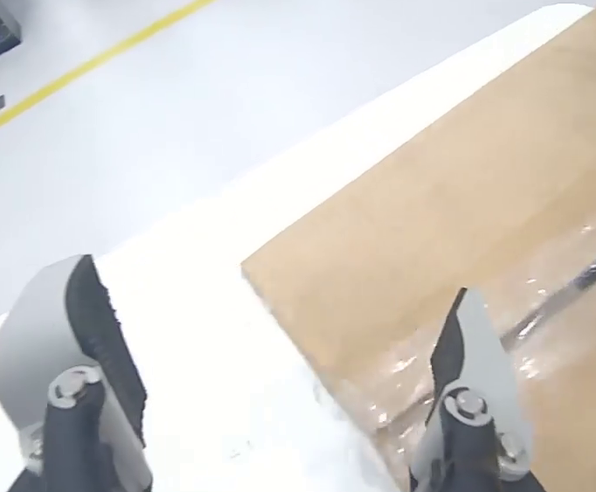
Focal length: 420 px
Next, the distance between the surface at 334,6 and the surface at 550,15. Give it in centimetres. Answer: Approximately 142.3cm.
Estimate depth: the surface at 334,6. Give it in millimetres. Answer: It's about 1761mm away.
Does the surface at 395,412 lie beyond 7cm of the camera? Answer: Yes
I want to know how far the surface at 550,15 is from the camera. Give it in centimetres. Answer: It's 52.4cm away.
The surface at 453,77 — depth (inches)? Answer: The camera is 20.0in from the surface at 453,77.
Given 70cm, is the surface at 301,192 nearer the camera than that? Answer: Yes
